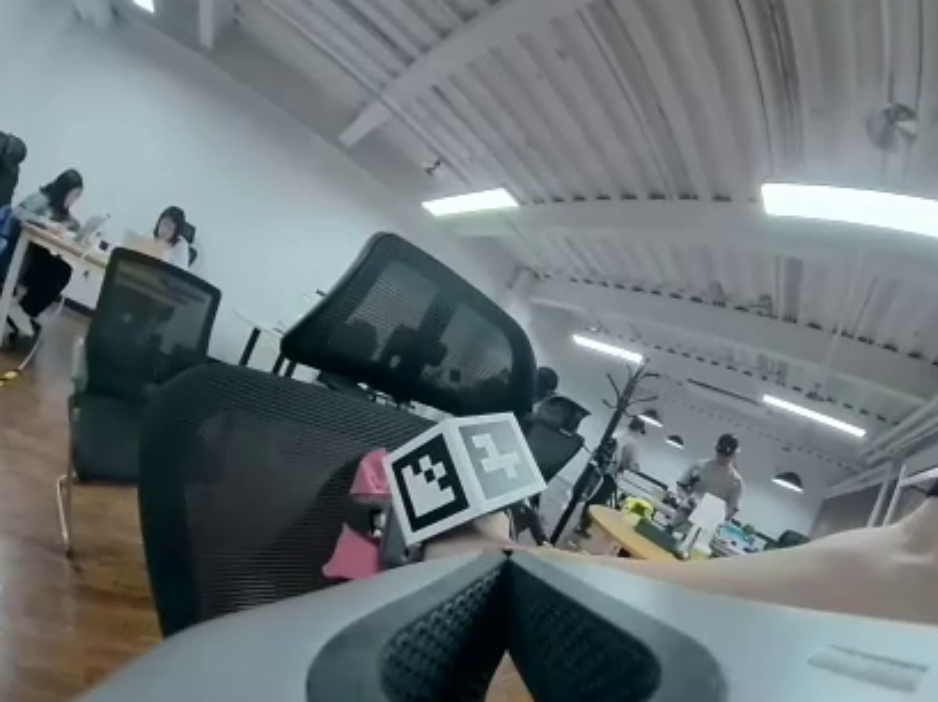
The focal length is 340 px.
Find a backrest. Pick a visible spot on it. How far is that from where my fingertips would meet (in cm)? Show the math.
Where the fingertips would meet: pixel (525, 546), depth ≈ 11.0 cm
Backrest: pixel (446, 349), depth ≈ 43.6 cm
Ahead = object depth − fingertip depth = 43.6 − 11.0 = 32.6 cm
Right of the fingertips ≈ -7.9 cm
Down from the fingertips ≈ -10.2 cm
Distance = √(ahead² + right² + down²) = √(32.6² + (-7.9)² + (-10.2)²) = 35.1 cm
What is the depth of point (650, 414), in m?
4.677
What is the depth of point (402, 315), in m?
0.363
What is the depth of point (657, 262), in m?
3.091
